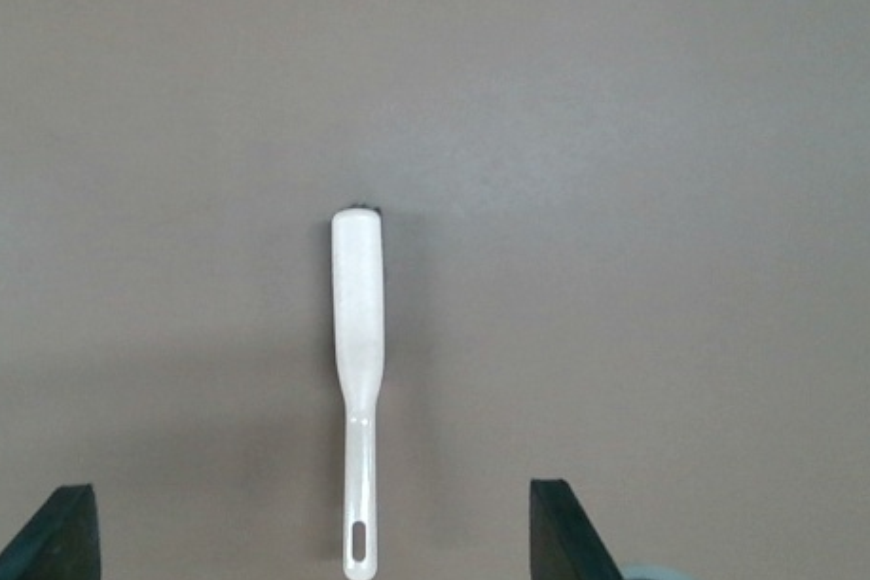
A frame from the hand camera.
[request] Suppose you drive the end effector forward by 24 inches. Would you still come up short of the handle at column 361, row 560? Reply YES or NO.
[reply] NO.
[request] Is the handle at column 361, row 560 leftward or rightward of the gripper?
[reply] Right.
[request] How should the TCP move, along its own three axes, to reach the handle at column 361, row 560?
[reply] 0.5 inches to the right, 9.6 inches down, 14.8 inches forward.
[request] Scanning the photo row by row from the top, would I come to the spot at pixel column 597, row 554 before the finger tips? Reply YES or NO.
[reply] NO.
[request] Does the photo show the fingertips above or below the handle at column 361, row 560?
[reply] Above.
